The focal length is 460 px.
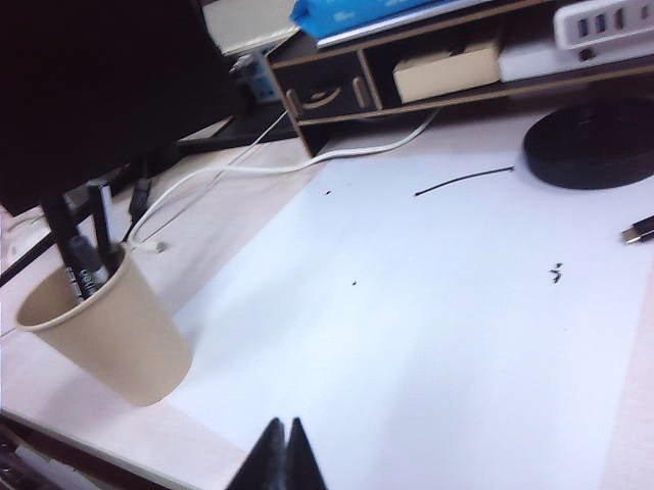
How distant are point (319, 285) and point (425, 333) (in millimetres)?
100

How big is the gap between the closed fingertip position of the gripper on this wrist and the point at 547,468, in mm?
147

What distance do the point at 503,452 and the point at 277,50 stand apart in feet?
1.41

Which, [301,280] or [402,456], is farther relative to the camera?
[301,280]

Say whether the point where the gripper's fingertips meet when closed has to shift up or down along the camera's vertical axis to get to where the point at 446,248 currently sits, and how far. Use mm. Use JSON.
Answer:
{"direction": "up", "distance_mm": 34}

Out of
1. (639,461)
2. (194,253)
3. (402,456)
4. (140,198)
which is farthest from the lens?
(140,198)

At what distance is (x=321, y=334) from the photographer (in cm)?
30.3

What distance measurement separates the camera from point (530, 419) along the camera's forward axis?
21.0 cm

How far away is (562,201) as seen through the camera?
31.7cm

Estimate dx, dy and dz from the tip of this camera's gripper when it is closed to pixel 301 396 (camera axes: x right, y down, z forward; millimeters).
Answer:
(-9, 51, 173)

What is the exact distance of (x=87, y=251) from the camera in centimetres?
24.8

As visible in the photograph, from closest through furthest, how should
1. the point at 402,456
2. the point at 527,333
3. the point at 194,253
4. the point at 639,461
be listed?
the point at 639,461, the point at 402,456, the point at 527,333, the point at 194,253

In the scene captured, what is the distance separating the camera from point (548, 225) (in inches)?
11.95

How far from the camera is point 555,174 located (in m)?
0.33

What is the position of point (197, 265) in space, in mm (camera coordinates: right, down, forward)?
(-127, 21, 438)

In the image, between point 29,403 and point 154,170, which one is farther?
point 154,170

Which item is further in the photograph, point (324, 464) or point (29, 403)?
point (29, 403)

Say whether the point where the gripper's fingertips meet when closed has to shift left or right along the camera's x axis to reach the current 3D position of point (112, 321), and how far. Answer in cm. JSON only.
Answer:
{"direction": "left", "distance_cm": 11.9}

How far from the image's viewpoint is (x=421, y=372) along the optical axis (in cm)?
25.1

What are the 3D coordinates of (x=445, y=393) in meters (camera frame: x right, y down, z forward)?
(0.057, 0.076, 0.236)

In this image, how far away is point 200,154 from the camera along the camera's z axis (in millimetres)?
706

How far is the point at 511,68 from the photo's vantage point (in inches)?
15.32

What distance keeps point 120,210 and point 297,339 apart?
0.44m

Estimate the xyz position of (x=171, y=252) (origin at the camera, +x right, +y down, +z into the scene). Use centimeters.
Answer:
(-16.7, 0.9, 48.1)

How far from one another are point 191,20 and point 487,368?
0.51m

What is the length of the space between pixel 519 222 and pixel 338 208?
0.532 ft

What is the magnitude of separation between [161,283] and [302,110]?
227mm
